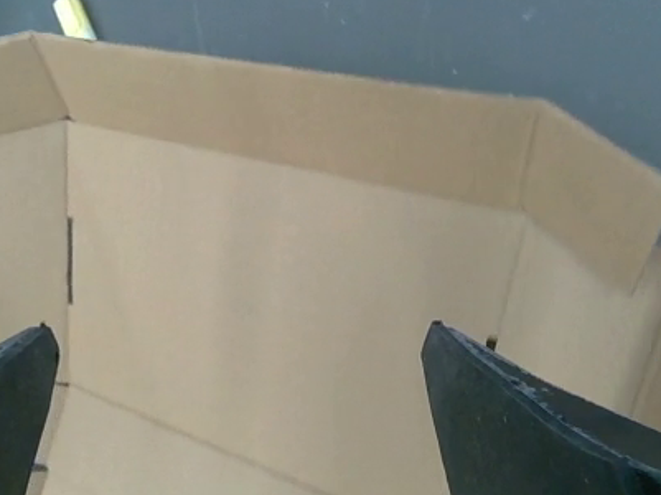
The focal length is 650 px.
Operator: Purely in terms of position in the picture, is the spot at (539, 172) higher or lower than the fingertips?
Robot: Higher
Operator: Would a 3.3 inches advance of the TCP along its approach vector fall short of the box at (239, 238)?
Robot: Yes
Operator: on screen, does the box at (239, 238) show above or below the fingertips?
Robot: Above
